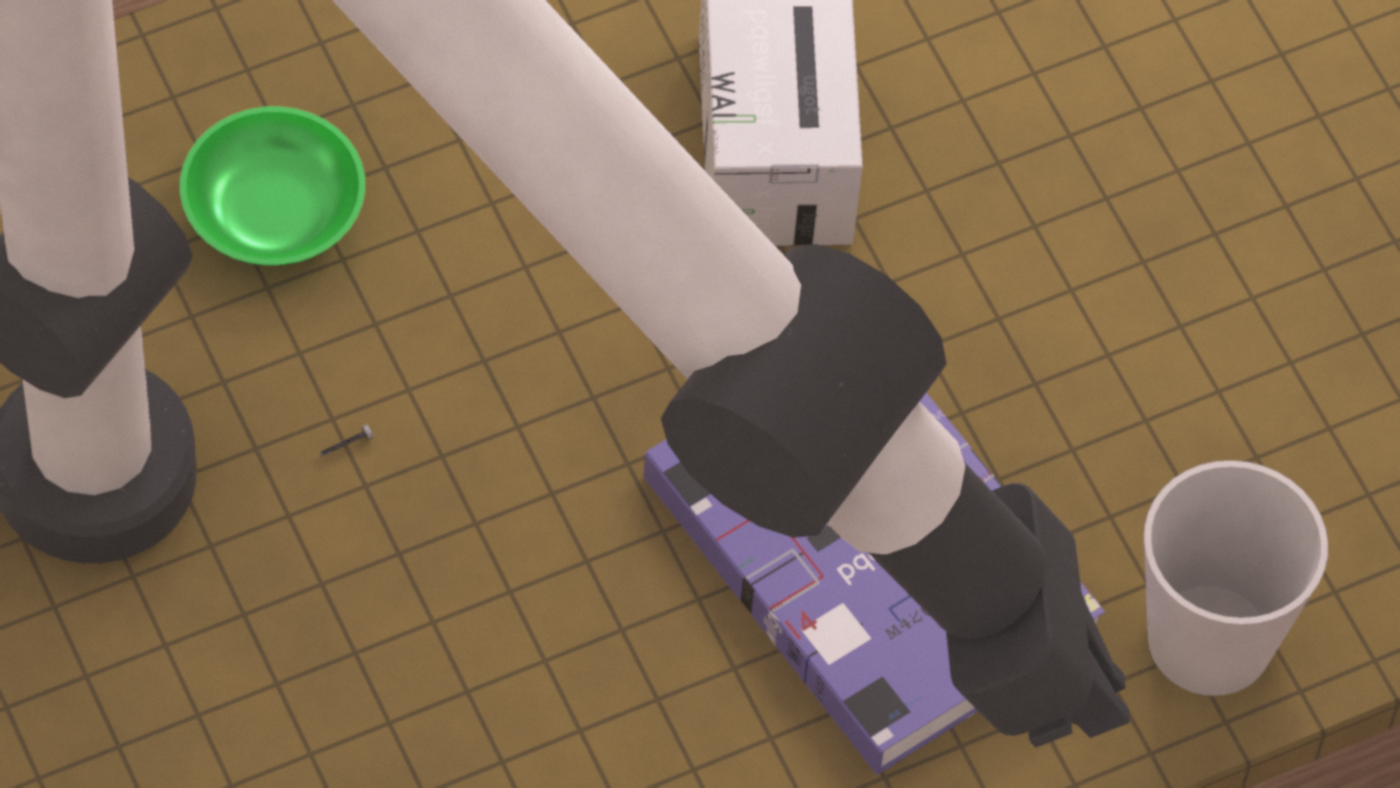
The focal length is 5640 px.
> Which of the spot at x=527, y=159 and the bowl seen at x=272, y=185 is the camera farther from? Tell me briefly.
Probably the bowl seen at x=272, y=185.
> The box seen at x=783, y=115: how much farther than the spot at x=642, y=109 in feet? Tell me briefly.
It's 2 ft deeper.
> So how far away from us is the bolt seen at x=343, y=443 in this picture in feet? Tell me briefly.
It's 9 ft away.
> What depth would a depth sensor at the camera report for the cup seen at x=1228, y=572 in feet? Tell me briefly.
9 ft, roughly.
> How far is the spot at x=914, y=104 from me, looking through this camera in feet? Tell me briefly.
It's 9 ft away.
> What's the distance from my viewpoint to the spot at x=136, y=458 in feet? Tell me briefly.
Roughly 9 ft.
